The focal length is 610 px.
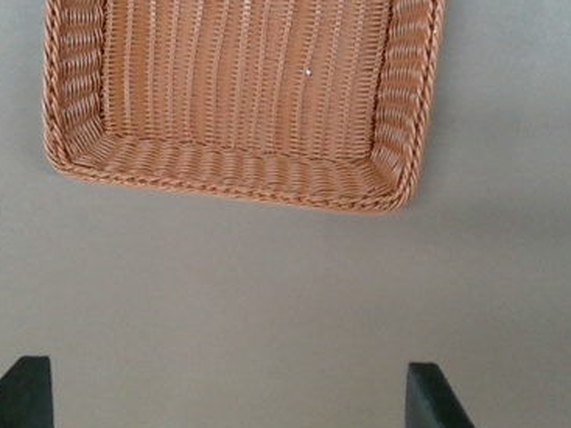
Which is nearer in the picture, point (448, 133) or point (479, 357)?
point (448, 133)

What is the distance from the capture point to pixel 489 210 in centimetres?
62.8

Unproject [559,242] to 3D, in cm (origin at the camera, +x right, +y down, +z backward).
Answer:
(28.5, 2.8, -63.8)

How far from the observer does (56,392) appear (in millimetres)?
685

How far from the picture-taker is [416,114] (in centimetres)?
53.8

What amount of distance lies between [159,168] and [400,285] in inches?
11.05

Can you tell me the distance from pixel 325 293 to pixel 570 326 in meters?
0.266

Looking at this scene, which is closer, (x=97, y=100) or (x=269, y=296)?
(x=97, y=100)

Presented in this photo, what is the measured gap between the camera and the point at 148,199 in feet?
2.041

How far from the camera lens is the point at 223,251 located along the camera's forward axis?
63.8 cm

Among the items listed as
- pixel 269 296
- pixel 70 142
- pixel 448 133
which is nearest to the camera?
pixel 70 142

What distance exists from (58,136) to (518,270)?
1.585 ft

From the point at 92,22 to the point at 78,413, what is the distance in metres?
0.432

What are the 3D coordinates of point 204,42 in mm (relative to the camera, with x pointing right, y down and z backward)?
(-79, -167, -574)

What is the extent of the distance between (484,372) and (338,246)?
0.717 feet

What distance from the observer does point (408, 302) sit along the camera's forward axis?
656 mm

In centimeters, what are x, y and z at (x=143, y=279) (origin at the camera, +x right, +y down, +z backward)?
(-15.1, 6.9, -64.7)

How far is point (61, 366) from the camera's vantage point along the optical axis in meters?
0.675

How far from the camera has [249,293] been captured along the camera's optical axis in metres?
0.652

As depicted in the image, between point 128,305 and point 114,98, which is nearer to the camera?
point 114,98

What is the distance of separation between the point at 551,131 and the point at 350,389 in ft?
1.139

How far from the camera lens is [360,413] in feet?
2.275

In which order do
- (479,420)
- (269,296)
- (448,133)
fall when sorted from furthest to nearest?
1. (479,420)
2. (269,296)
3. (448,133)
